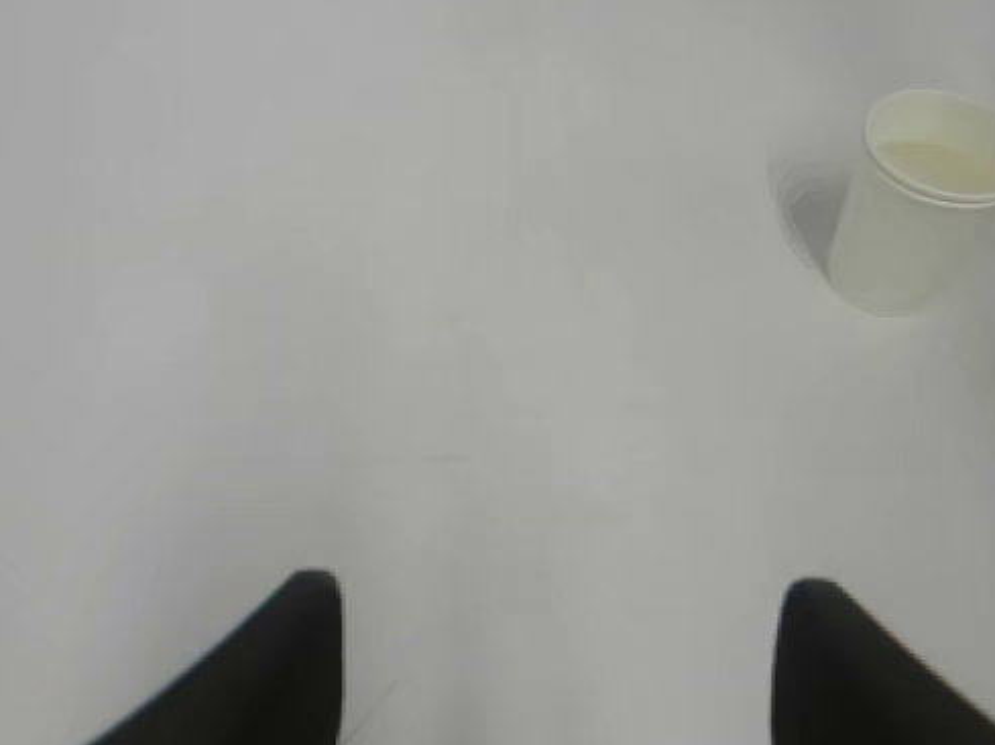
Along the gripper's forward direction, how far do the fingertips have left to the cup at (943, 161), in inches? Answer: 14.1 in along the approach axis.
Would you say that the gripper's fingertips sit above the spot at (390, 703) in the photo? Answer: Yes.
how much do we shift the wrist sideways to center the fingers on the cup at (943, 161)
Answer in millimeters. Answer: Around 174 mm to the right.
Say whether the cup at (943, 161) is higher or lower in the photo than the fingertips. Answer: The cup at (943, 161) is higher in the photo.
